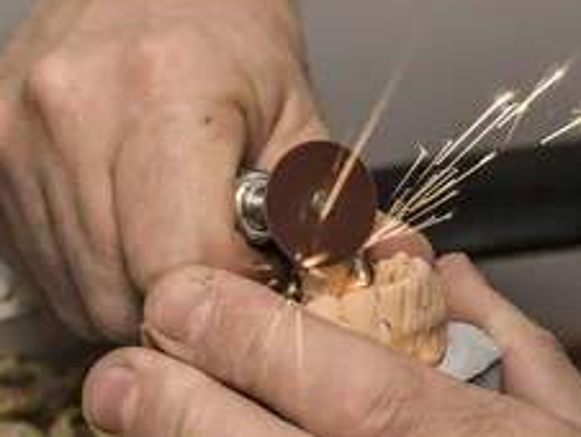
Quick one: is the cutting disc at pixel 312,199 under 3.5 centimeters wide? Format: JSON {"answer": true}
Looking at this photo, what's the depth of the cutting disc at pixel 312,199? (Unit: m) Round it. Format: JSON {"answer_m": 0.42}
